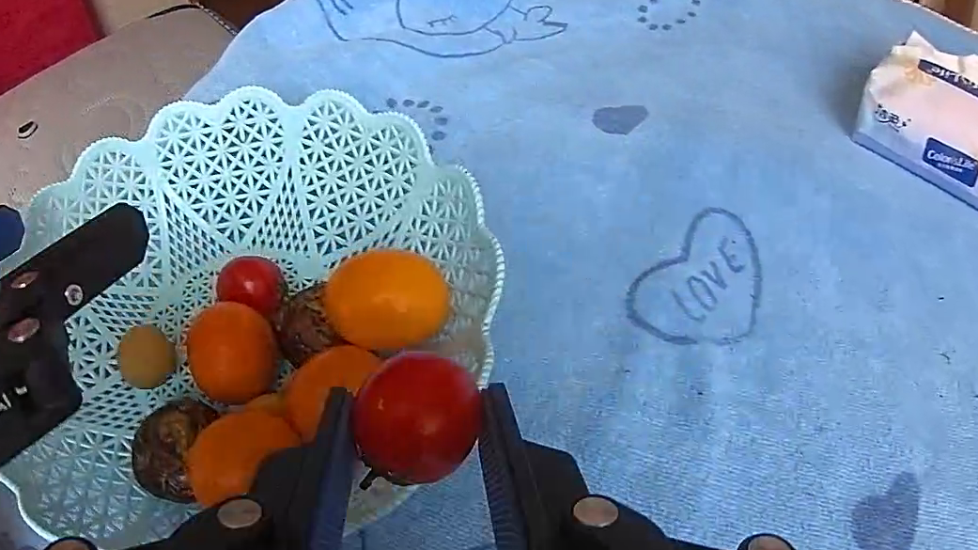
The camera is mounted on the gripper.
Q: Suppose a leash fixed at the camera lets a toy go as far as the yellow-brown fruit at pixel (147,354) at most. Could the toy get to the red tomato at pixel (417,416)?
A: yes
Q: With view-space z negative in front of the camera, would the red tomato at pixel (417,416) or the yellow-brown fruit at pixel (147,354) have a z of greater magnitude? Answer the yellow-brown fruit at pixel (147,354) or the red tomato at pixel (417,416).
A: the yellow-brown fruit
Q: To put the red tomato at pixel (417,416) on the opposite side of the yellow-brown fruit at pixel (147,354) in the camera's view, should it be moved left or right?
A: left
Q: Sweeping across the image from its left edge, which of the red tomato at pixel (417,416) or the yellow-brown fruit at pixel (147,354) would the gripper draw level with first?
A: the yellow-brown fruit
